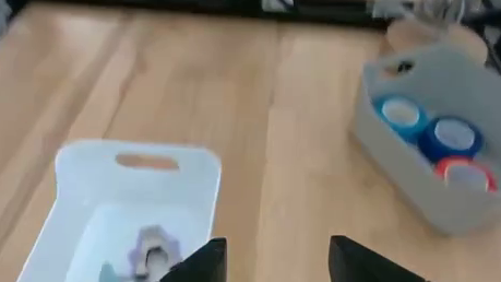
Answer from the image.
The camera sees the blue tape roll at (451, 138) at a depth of 39.3 cm.
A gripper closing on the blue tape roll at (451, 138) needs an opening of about 7.0 cm.
